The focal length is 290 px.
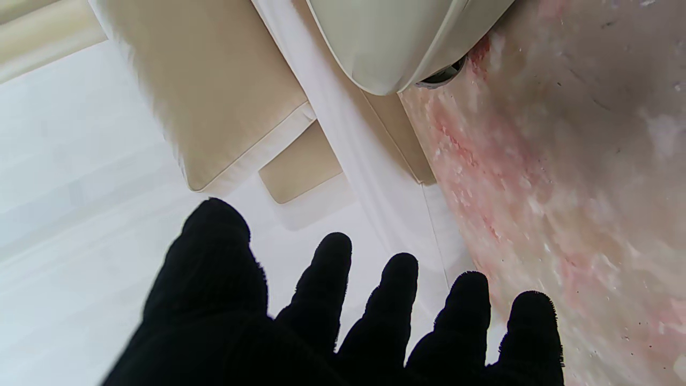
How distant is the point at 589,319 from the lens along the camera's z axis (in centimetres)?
25.5

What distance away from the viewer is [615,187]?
17.3 cm

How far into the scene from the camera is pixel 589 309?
9.76 inches

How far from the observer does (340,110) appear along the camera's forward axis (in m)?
0.47

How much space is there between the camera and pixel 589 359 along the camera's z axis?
0.933ft

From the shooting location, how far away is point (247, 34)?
0.48m

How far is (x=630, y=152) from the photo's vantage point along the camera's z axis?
15.6 centimetres

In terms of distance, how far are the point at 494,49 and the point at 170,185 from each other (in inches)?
19.21

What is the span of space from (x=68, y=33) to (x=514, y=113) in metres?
0.66

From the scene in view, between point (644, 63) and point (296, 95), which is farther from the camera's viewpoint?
point (296, 95)

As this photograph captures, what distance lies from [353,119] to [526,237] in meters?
0.29

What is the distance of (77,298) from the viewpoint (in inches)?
18.20

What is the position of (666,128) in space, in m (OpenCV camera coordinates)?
(0.150, -0.032, 0.134)

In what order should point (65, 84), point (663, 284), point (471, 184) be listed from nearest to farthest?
point (663, 284), point (471, 184), point (65, 84)

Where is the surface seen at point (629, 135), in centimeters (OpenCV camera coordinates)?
(14.9, -3.3, 15.2)

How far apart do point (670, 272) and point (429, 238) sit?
1.090 ft

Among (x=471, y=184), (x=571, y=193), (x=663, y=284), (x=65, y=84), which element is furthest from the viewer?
(x=65, y=84)

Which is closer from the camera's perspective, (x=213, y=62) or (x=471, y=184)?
(x=471, y=184)

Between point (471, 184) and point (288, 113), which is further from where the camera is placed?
point (288, 113)

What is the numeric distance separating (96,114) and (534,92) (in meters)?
0.60

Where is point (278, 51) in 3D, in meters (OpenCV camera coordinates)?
(-0.114, -0.244, 0.487)

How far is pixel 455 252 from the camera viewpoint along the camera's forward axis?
1.645ft

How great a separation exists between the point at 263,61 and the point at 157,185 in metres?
0.27
